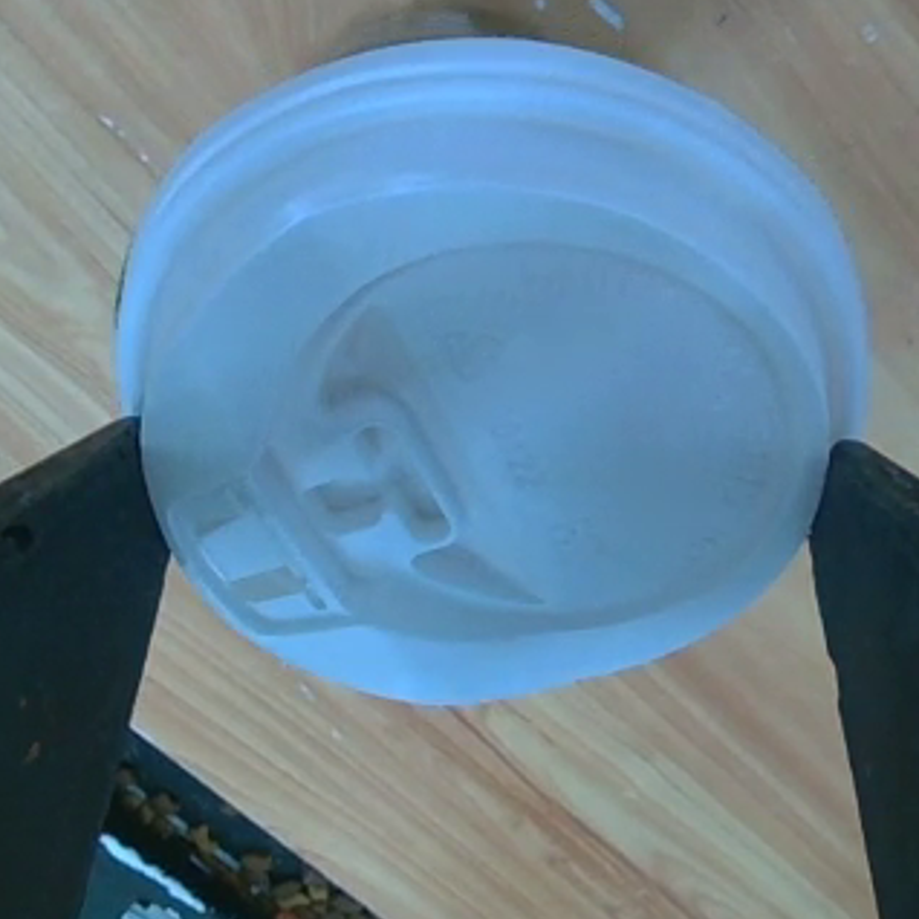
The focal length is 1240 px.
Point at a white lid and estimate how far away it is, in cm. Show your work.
Pixel: (492, 307)
Edges: (142, 452), (852, 267)
Size in the image = sqrt((852 - 142)^2 + (452 - 267)^2) = 734 px
Actual size ≈ 8.0 cm
Depth = focal length * actual size / size in the image = 1240 * 8.0 / 734 = 13.5 cm
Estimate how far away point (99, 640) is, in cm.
12.4
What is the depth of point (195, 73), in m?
0.251
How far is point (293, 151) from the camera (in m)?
0.125
